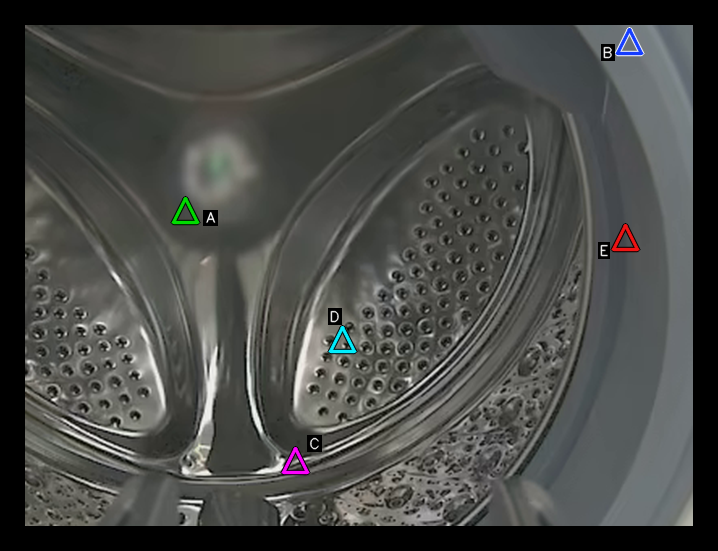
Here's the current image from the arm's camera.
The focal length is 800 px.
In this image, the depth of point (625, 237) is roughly 240 mm.
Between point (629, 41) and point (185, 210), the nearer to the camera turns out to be point (629, 41).
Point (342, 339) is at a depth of 561 mm.
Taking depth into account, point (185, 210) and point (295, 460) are 205 mm apart.
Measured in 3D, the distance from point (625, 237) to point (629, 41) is 69 mm.
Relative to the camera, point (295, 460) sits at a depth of 583 mm.
